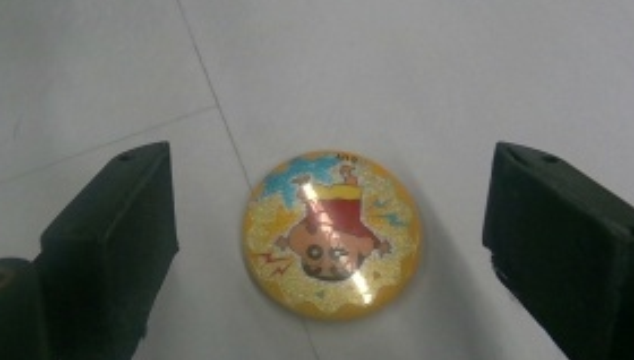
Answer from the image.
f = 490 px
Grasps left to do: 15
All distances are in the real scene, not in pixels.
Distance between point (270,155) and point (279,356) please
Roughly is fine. Measured in 3D, the distance from point (270,155) to point (279,356) is 5 cm.
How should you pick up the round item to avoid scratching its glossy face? Grip it gently by its edges.
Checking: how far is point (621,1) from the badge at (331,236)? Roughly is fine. The distance of point (621,1) from the badge at (331,236) is about 12 cm.
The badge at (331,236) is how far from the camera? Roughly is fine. The distance between the lens and the badge at (331,236) is 12 cm.
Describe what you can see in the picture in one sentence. A round, glossy badge with a cartoon character on a yellow background lies on a pale surface with thin lines, between two dark gripper fingers.
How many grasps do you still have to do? 15 grasps
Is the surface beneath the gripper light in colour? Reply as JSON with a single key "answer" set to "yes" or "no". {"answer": "yes"}
